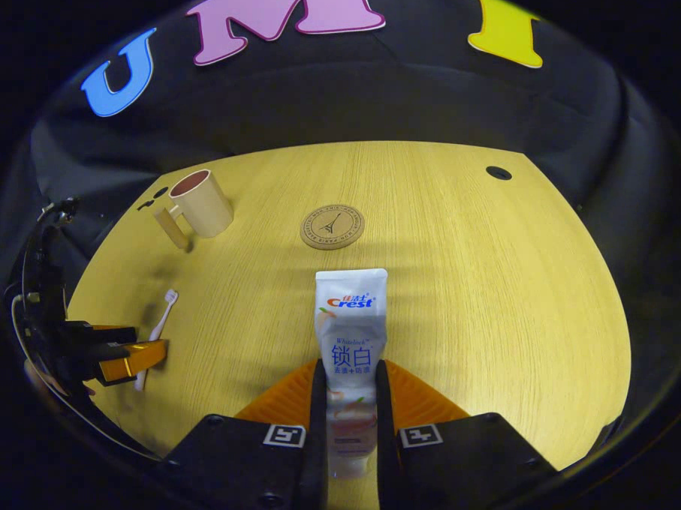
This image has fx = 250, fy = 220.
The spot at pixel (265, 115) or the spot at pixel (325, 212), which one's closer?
The spot at pixel (325, 212).

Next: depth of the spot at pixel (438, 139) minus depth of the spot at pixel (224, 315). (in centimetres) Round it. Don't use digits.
Twenty-one centimetres.

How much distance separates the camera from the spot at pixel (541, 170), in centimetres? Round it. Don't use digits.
Forty-two centimetres.

